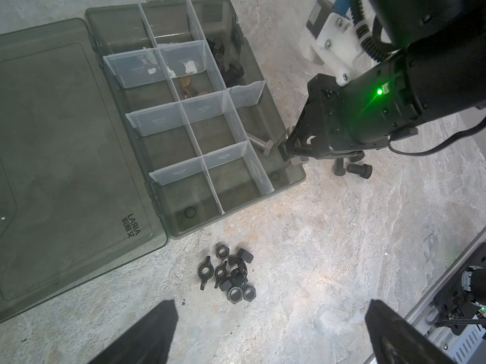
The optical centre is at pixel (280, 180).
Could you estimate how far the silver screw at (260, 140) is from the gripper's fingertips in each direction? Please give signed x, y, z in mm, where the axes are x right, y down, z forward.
(-19, -130, 241)

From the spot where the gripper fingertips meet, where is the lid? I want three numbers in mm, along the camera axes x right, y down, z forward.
(-242, -17, 157)

